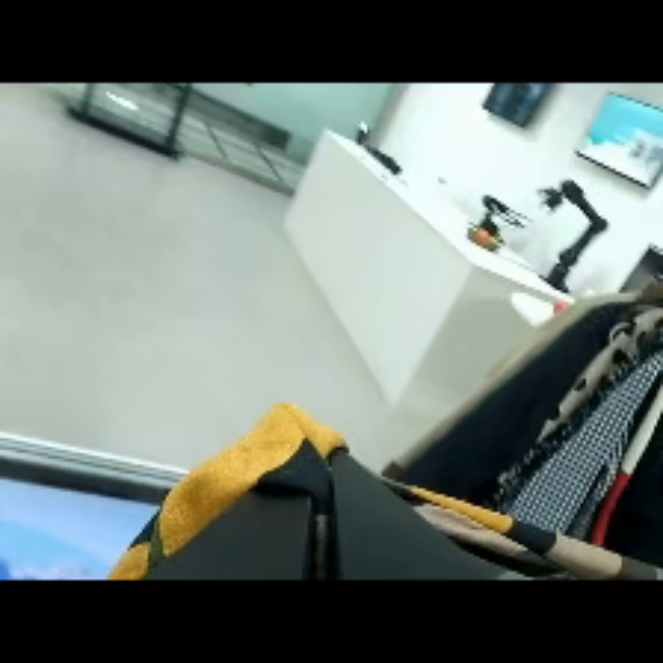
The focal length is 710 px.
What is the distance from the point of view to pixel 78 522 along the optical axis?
104.3cm

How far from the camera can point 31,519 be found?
100.7 centimetres

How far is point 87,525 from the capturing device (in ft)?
3.43

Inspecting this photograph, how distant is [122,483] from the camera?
1145mm

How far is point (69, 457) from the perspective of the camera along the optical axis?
112.1 cm

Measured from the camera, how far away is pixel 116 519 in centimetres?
108.3

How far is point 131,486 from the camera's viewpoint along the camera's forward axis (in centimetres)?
115.4

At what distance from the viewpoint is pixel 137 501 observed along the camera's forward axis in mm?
1138
